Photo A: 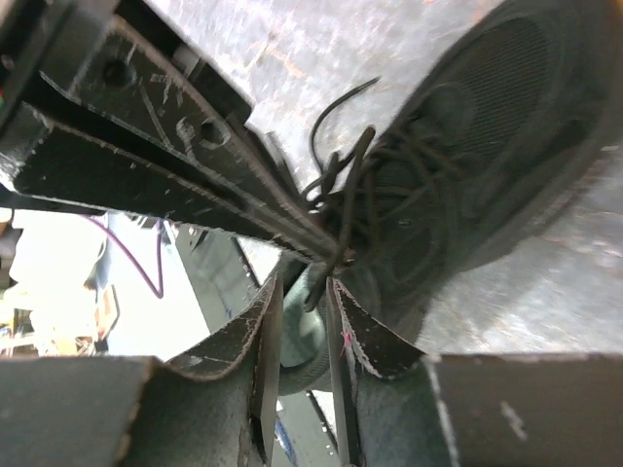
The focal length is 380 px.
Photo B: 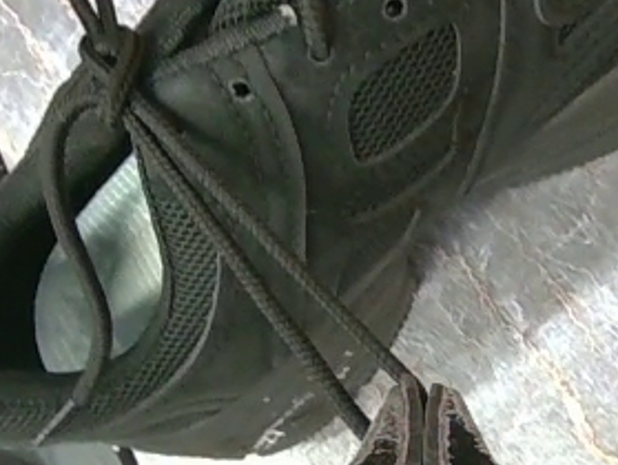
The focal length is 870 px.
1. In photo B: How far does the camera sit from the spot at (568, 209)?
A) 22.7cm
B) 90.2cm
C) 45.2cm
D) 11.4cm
A
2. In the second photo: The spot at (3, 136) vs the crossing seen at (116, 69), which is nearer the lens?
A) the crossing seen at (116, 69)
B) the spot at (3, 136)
A
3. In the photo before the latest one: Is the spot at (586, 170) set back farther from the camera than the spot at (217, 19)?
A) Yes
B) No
B
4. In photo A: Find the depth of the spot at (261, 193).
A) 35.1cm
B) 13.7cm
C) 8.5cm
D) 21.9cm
B
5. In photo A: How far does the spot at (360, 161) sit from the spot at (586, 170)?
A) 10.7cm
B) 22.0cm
A
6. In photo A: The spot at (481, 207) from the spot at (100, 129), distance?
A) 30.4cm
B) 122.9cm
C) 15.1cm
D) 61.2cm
C
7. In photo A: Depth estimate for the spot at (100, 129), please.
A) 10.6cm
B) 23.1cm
A
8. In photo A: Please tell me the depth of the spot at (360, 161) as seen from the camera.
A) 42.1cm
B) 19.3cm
B
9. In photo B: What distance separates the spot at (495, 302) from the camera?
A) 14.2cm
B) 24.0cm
B
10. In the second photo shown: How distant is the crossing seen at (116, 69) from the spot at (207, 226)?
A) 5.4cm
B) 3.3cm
B
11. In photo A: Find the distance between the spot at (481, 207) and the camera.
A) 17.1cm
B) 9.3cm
A
